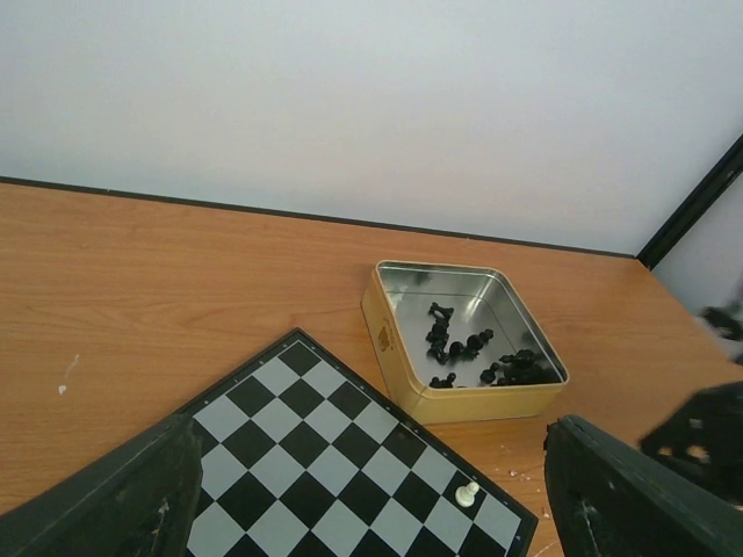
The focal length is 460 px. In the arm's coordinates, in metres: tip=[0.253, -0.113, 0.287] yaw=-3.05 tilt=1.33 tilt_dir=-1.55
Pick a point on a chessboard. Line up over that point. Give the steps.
Chessboard: pixel (338, 465)
Going straight down, the gripper lands: below the image
Gap right in the image ~ 0.049 m
Gap up in the image ~ 0.139 m
Image right, in the arm's axes = (cos(yaw), sin(yaw)) = (cos(-3.05), sin(-3.05)) = (-0.996, -0.091)
Image up, in the arm's axes = (-sin(yaw), cos(yaw)) = (0.091, -0.996)
Move = gap right * image right + gap up * image up = 0.049 * (-0.996, -0.091) + 0.139 * (0.091, -0.996) = (-0.036, -0.143) m
Target = tip + move = (0.253, -0.113) + (-0.036, -0.143) = (0.217, -0.256) m
Length of the move = sqrt((-0.036)**2 + (-0.143)**2) = 0.147 m
Already lined up (within 0.02 m)? 0.147 >= 0.02, so no
